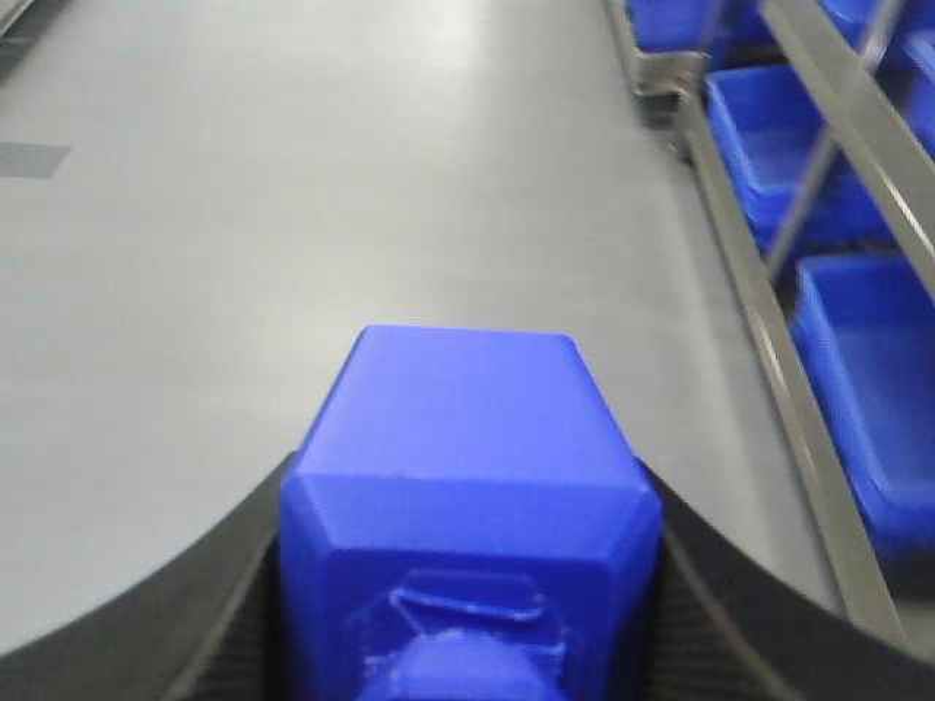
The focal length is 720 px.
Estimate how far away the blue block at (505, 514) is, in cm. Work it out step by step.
Actual size ≈ 4.9 cm
Edges: (282, 514), (659, 514)
Size in the image = 659 − 282 = 377 px
Depth = focal length × actual size ÷ size in the image = 720 × 4.9 ÷ 377 = 9.4 cm
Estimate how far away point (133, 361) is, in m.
1.357
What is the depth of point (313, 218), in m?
1.663
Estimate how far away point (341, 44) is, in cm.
222.8
